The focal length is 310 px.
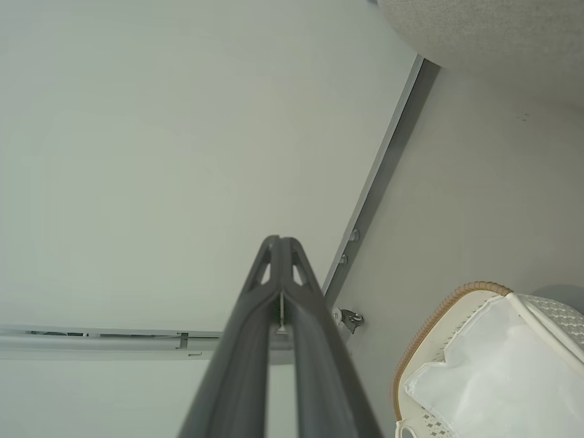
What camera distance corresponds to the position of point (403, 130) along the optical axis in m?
0.80

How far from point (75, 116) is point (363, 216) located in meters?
0.77

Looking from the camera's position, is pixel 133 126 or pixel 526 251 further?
pixel 133 126

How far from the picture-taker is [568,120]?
17.61 inches

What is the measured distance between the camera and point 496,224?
535mm

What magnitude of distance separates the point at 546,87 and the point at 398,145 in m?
0.54

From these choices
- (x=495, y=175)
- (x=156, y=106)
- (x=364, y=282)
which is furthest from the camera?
(x=364, y=282)

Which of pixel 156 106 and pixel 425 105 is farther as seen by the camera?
pixel 425 105

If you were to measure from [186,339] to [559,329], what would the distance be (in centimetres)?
89.9

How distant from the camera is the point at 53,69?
53.0cm

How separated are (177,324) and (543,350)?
0.87 m

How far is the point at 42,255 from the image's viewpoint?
70.8 centimetres

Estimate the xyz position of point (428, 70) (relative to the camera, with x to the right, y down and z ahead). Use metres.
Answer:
(0.320, -0.349, 0.734)

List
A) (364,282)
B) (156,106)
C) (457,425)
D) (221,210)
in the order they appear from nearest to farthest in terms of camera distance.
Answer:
(457,425) → (156,106) → (221,210) → (364,282)

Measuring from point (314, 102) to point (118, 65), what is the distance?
1.297 feet

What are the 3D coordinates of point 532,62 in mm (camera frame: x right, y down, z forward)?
(180, -117, 235)

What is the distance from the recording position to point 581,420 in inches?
13.58

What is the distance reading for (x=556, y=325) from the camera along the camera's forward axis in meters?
0.31

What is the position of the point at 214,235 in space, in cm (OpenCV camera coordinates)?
(-20.1, 4.3, 78.6)

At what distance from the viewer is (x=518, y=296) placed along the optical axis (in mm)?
342

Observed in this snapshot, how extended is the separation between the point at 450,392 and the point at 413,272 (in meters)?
0.27

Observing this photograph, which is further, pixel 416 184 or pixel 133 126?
pixel 416 184

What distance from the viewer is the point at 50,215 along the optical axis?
0.66 metres
